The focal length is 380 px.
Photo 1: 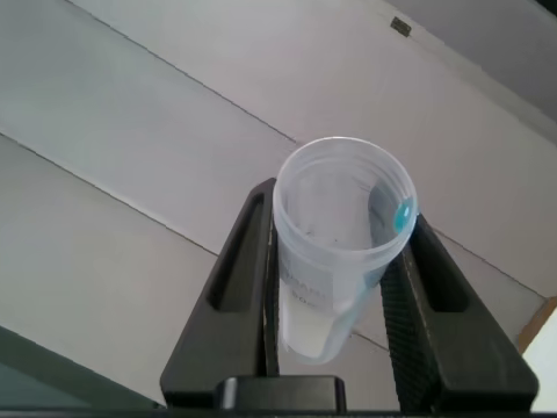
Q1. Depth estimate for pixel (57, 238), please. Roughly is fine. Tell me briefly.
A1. Pixel (57, 238) appears at a camera distance of 41 inches.

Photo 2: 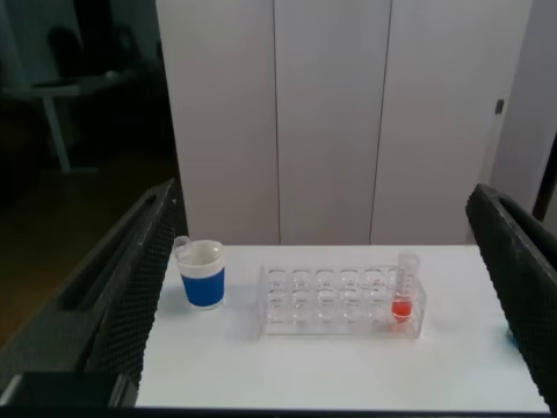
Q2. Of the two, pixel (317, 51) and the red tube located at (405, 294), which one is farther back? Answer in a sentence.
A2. When pixel (317, 51) and the red tube located at (405, 294) are compared by camera distance, the farther is pixel (317, 51).

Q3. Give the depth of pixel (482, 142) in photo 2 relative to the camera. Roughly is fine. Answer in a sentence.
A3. In camera coordinates, pixel (482, 142) in photo 2 has a depth of 46 inches.

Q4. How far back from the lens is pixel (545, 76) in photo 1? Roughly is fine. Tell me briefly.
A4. Pixel (545, 76) in photo 1 sits 37 inches from the camera.

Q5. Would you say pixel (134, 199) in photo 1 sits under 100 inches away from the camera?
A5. yep

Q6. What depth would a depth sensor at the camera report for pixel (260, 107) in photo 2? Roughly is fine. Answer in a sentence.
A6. The z-distance from the camera to pixel (260, 107) in photo 2 is 55 inches.

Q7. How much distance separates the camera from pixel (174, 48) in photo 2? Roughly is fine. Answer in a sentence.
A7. Pixel (174, 48) in photo 2 has a depth from the camera of 46 inches.

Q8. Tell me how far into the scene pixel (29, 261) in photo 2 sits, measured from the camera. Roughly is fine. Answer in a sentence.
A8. The camera's distance to pixel (29, 261) in photo 2 comes out to 83 inches.

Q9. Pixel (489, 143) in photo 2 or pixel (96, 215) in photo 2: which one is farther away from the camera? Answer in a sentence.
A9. When pixel (489, 143) in photo 2 and pixel (96, 215) in photo 2 are compared by camera distance, the farther is pixel (96, 215) in photo 2.

